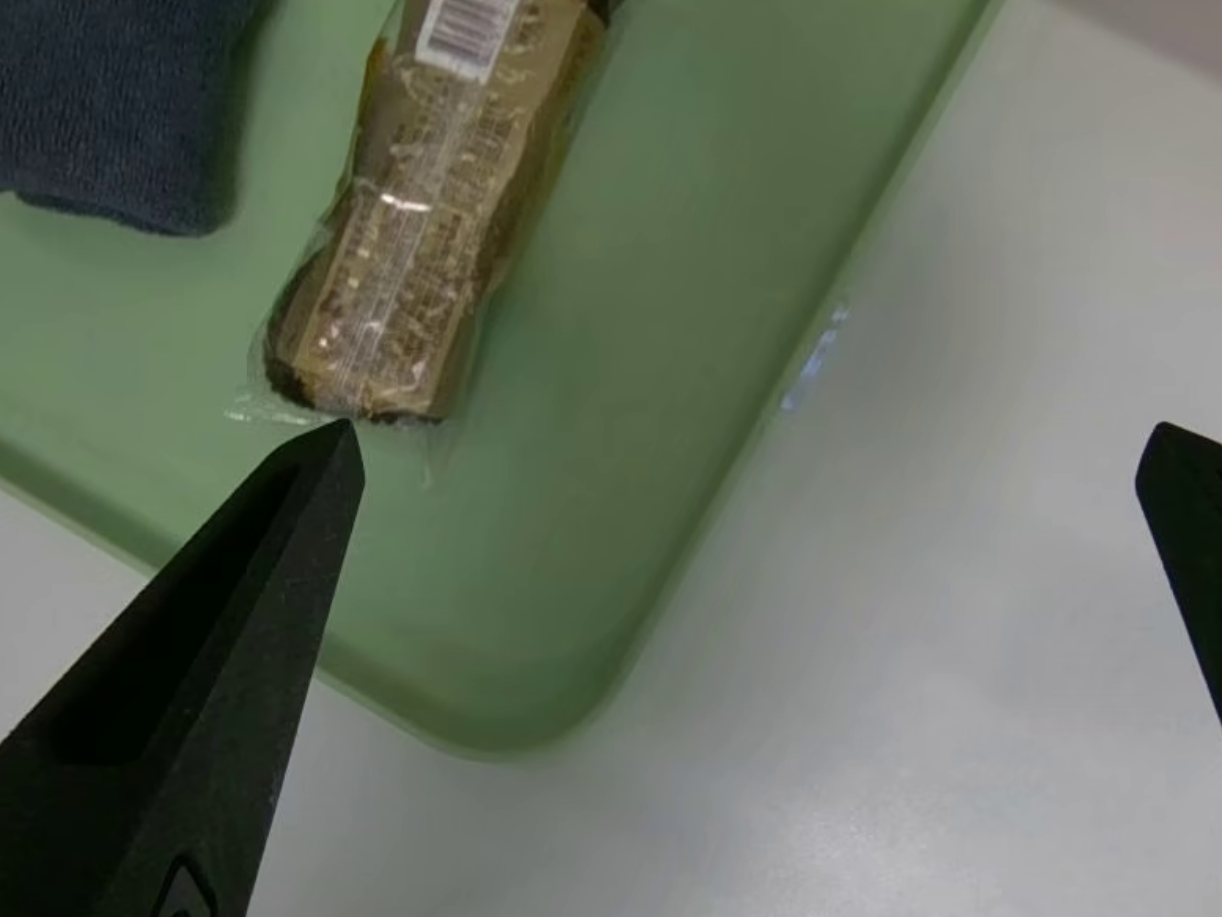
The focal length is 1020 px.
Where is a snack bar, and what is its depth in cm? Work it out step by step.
Pixel: (430, 228)
Edge pixels: (353, 143), (536, 214)
Apparent span = √((536 - 353)² + (214 - 143)²) = 196 px
True span ≈ 4.3 cm
Depth = focal length · true span / apparent span = 1020 · 4.3 / 196 = 22.4 cm
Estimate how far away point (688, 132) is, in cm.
24.9
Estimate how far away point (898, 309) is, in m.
0.246
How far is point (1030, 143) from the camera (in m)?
0.244
